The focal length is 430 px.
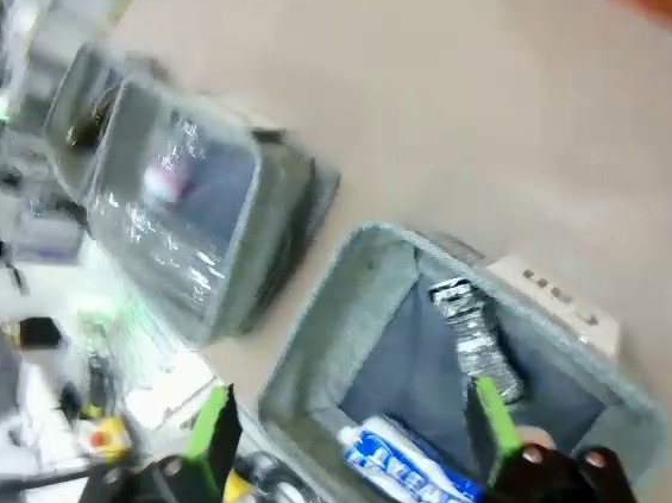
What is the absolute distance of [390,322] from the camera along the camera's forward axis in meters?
0.386

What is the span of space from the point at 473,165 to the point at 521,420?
0.227 m

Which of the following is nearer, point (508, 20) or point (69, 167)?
point (508, 20)

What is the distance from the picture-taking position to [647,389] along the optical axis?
10.55 inches

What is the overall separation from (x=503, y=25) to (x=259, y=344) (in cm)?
43.0

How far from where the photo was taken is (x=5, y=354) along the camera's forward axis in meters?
3.164

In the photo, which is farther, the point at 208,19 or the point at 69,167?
the point at 69,167

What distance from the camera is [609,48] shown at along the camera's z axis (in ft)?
0.996

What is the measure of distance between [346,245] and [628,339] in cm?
24.3

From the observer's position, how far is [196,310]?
47.2 cm

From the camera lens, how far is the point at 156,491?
0.087 meters

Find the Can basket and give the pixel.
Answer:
[320,366]

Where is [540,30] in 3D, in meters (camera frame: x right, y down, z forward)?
(0.194, -0.214, 0.339)

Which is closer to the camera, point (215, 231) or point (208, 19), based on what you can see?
point (215, 231)

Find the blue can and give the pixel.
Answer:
[409,472]

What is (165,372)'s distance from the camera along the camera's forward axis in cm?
68.4

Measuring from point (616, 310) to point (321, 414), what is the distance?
29.3cm

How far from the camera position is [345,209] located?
0.430 m

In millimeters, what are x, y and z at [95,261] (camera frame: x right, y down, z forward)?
(-566, 18, 899)
